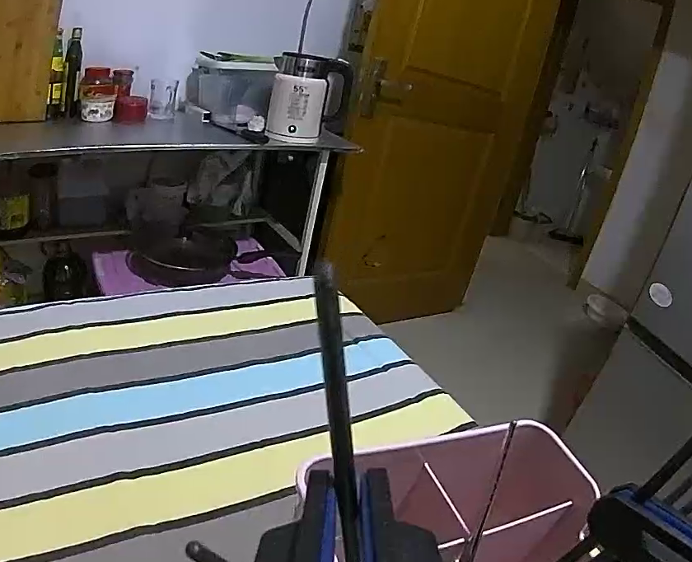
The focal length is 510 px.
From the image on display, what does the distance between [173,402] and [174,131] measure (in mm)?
987

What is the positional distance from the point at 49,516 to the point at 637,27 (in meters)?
3.517

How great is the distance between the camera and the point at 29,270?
1325mm

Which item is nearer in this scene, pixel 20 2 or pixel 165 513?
pixel 165 513

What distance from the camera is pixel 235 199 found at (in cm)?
153.6

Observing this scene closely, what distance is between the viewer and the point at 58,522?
27.2 centimetres

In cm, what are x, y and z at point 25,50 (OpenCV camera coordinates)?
(-84.4, -65.4, 106.8)

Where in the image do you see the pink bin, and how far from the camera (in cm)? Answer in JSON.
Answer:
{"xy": [550, 447], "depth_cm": 24.9}

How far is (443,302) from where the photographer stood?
2.128 meters

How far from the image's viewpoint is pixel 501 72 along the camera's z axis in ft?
5.456

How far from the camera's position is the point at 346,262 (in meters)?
1.691

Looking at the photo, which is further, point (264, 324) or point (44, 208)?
point (44, 208)

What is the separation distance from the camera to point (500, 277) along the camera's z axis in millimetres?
2725

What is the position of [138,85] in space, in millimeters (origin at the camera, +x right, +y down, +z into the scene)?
(-609, -602, 1355)

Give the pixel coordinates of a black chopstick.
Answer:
[332,381]

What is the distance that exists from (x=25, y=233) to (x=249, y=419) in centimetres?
118.9

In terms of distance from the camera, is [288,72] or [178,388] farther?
[288,72]

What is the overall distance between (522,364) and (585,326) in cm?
74.4

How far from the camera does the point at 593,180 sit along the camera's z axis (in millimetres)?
3594
